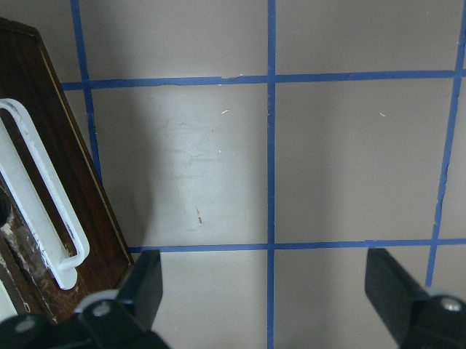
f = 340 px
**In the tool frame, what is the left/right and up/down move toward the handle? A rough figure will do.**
Approximately 181 millimetres left and 81 millimetres down.

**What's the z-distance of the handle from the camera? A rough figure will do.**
Looks like 320 millimetres.

